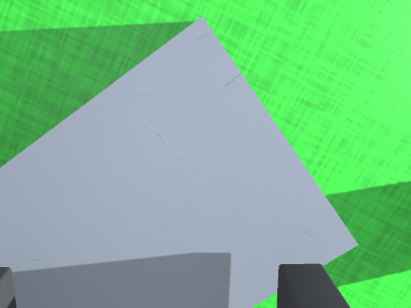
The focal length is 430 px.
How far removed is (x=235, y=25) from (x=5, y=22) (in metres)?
0.086

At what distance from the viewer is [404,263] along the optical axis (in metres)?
0.189

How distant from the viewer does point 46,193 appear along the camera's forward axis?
0.084m

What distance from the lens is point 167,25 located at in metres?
0.157

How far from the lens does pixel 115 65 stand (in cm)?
16.1

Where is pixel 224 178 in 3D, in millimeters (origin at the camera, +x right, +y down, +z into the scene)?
(4, 5, 84)

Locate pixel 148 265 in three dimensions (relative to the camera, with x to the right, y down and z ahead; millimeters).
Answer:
(-12, 23, 89)

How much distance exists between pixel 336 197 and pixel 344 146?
22mm

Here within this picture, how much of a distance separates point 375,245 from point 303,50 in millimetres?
90

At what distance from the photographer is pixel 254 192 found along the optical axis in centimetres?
8.5

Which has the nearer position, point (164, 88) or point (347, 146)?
point (164, 88)

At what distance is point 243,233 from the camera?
3.43 inches

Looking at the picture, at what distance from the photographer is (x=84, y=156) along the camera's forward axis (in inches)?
3.22

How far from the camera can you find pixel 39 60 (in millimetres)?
160

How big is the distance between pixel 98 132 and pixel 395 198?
0.466ft

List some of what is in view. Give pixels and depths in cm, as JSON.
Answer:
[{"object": "block", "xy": [145, 208], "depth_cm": 8.5}]
